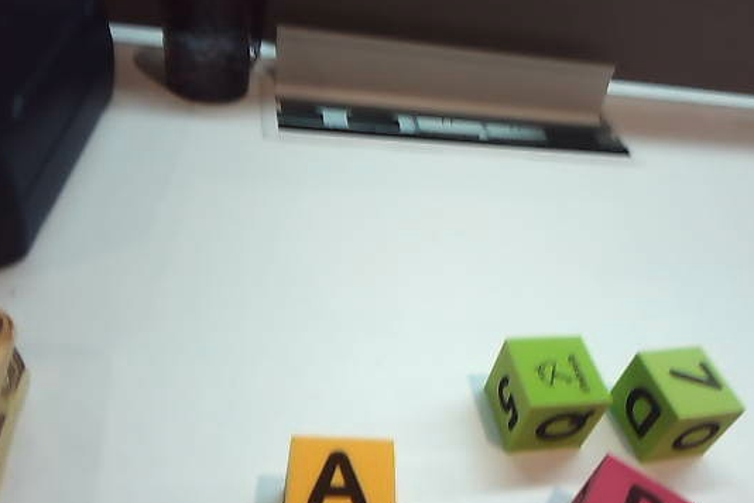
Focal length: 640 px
Which one's further back, the yellow-orange block or the lime-green cube located at column 548, row 393? -> The lime-green cube.
Teleop here, how wide is the lime-green cube located at column 548, row 393 so I can set the jaws (millimeters)? -> 74 mm.
Distance of the lime-green cube located at column 548, row 393 relative to the yellow-orange block located at column 340, row 478 (millimeters)? -> 130 mm.
